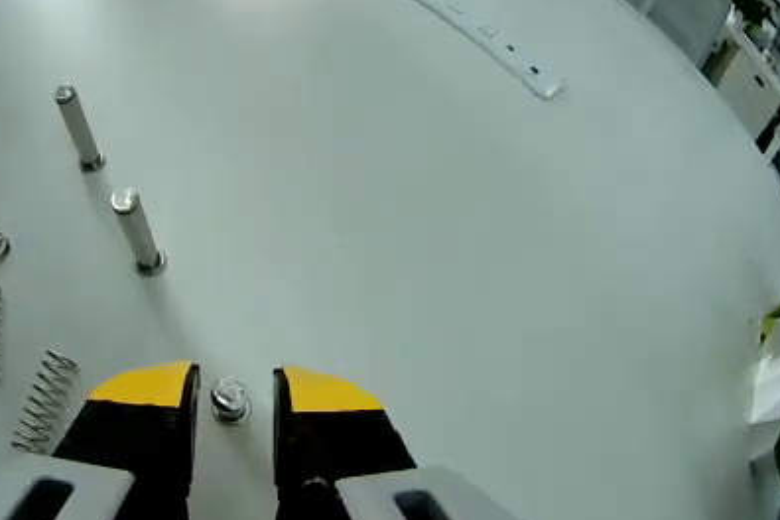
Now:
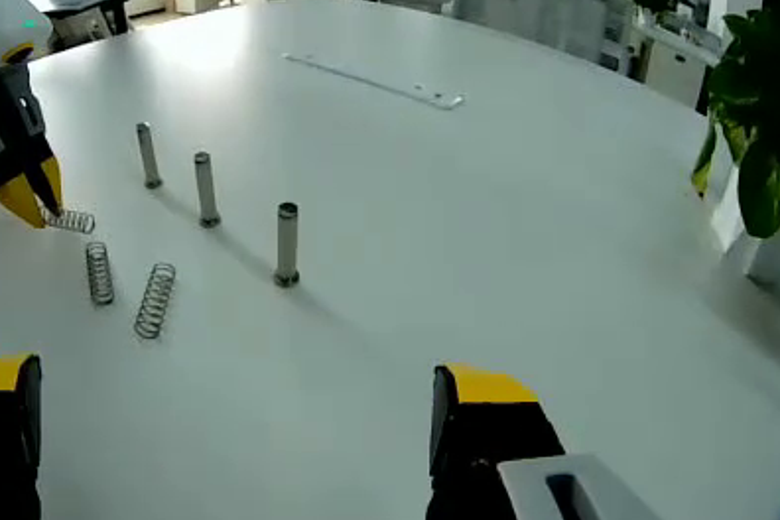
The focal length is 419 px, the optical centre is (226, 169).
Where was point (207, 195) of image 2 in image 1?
[141, 241]
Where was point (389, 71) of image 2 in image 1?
[474, 7]
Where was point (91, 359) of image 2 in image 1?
out of view
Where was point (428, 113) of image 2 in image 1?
[518, 98]
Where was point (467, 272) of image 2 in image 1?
[487, 438]
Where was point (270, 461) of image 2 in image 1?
out of view
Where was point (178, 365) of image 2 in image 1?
hidden
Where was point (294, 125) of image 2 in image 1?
[328, 77]
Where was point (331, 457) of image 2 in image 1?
out of view
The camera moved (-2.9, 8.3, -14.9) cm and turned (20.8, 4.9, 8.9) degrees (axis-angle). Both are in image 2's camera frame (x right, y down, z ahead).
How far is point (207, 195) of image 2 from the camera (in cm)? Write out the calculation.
In image 1: (141, 241)
Lens distortion: small
With the camera's turn undone = (141, 241) rotated by (-20.8, -4.9, -8.9) degrees = (114, 438)
Disparity in y = 438 - 195 = 243 px
Pixels from centre = 438 - 169 = 269 px
Depth = (focal length × move down - pixels from centre × move ahead) / disparity = (419 × 8.3 - 269 × (-14.9)) / 243 = (3477.7 - (-4008.1)) / 243 = 7485.8 / 243 = 30.8 cm
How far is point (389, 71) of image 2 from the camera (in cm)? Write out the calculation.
In image 1: (474, 7)
Lens distortion: too large to triangulate
Estimated depth ≈ 59.6 cm
